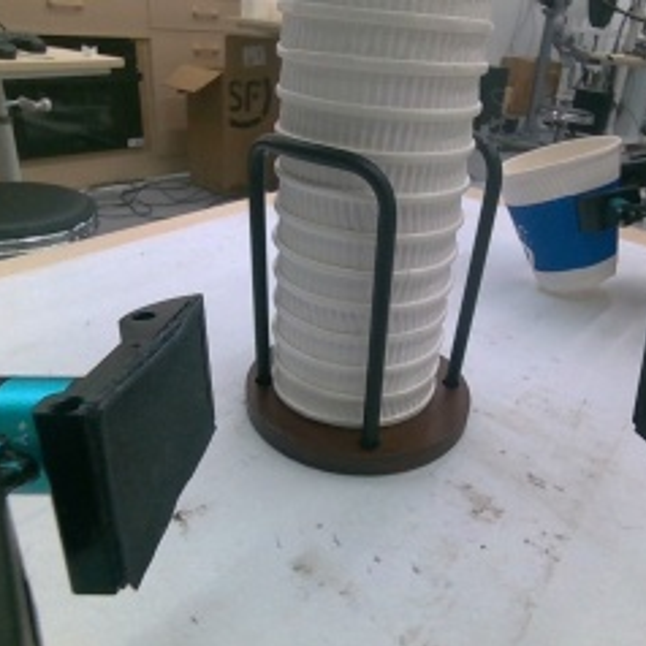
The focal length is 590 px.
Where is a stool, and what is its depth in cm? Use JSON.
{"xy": [6, 218], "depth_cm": 104.3}
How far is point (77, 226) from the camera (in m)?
1.092
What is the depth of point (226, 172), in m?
2.577
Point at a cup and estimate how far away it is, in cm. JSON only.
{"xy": [565, 169], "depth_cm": 38.2}
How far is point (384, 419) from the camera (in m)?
0.254
